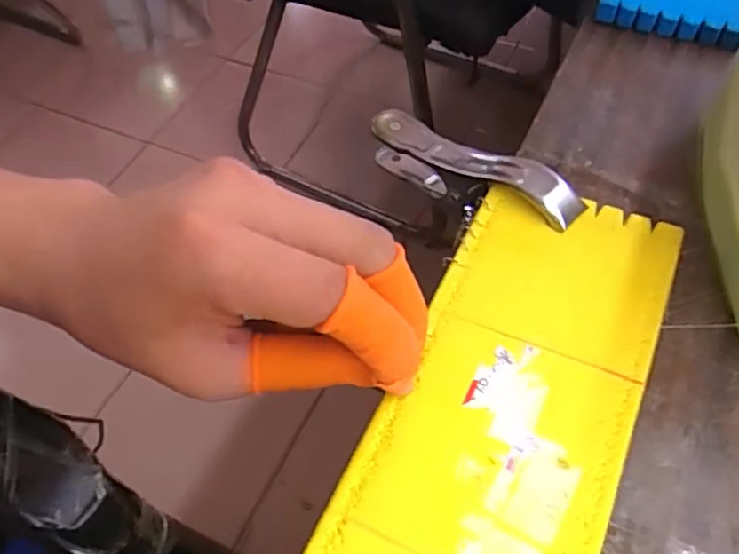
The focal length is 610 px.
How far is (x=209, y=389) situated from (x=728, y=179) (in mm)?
213

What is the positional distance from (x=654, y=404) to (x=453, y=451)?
79 mm

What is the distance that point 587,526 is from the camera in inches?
7.40

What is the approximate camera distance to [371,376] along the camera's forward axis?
21.0 cm

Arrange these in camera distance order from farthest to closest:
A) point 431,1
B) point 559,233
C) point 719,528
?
point 431,1
point 559,233
point 719,528

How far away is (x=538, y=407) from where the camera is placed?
21.0cm

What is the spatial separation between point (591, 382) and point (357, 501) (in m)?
0.09

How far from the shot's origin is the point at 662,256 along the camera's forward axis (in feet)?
0.80

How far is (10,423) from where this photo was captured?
0.28 metres

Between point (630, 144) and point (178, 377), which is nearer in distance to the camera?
point (178, 377)

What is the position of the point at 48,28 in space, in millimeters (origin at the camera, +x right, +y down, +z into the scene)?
(-807, -624, 1526)

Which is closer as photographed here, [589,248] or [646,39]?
[589,248]

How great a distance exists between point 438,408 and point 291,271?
0.242 ft

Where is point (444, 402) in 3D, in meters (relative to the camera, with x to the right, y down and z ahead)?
(0.026, 0.044, 0.213)

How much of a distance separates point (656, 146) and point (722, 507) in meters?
0.17

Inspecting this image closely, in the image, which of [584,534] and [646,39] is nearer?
[584,534]

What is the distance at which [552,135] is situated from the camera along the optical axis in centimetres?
30.0

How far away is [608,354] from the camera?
0.720 ft

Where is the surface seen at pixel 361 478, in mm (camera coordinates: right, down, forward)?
(-3, 67, 201)

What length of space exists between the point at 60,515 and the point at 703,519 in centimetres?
24.9

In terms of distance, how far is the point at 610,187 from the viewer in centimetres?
28.2

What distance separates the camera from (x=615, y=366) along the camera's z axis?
0.712 ft

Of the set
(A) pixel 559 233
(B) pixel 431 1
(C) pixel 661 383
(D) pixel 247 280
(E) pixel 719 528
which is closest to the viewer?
(D) pixel 247 280
